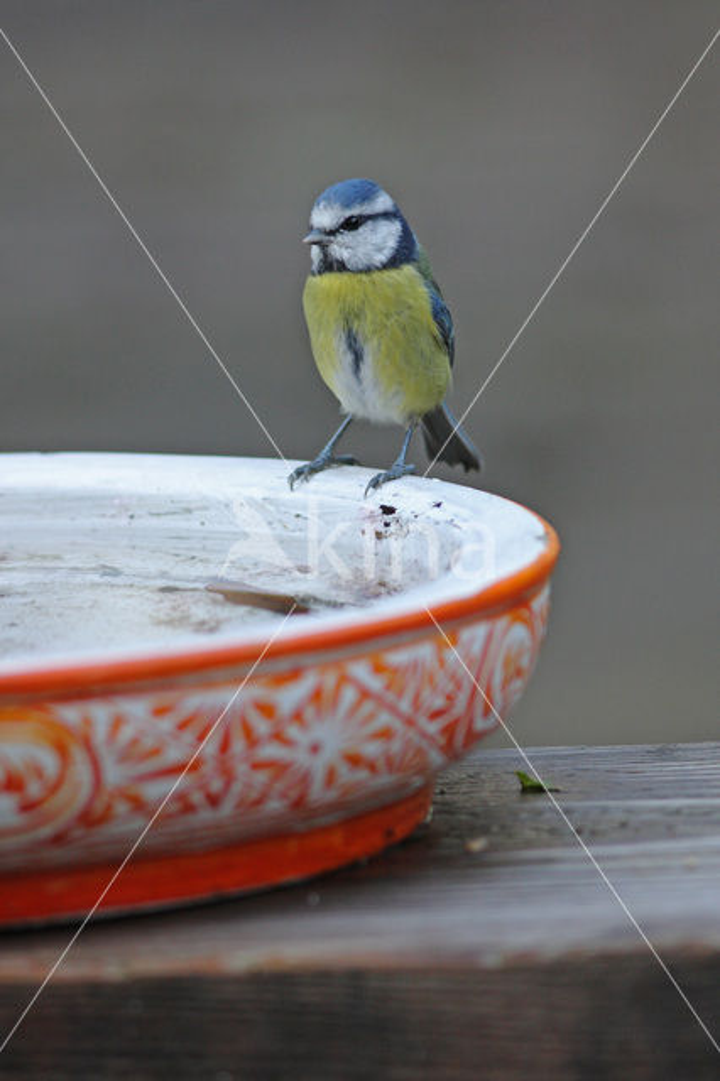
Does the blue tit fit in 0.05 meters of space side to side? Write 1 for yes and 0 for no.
1
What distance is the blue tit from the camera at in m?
0.681 meters
